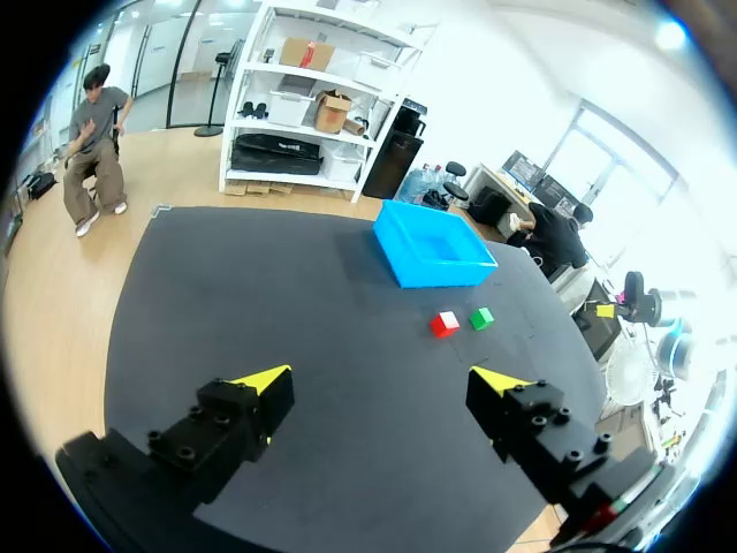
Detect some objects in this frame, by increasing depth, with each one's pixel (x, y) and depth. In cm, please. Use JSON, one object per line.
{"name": "red cube", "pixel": [445, 324], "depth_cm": 35.7}
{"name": "green cube", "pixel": [481, 318], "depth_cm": 40.9}
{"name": "blue plastic bin", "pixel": [424, 247], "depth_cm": 52.3}
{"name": "white metal shelf", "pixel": [238, 121], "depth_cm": 108.0}
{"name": "white plastic storage box", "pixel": [290, 103], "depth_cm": 111.3}
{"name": "cardboard box", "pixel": [333, 106], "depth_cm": 120.1}
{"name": "black bag", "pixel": [257, 152], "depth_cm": 138.8}
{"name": "white plastic storage box", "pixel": [341, 161], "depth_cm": 166.6}
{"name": "white metal shelf", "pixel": [319, 180], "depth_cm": 172.7}
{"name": "water bottle", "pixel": [413, 184], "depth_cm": 220.5}
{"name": "computer monitor", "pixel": [518, 166], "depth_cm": 243.4}

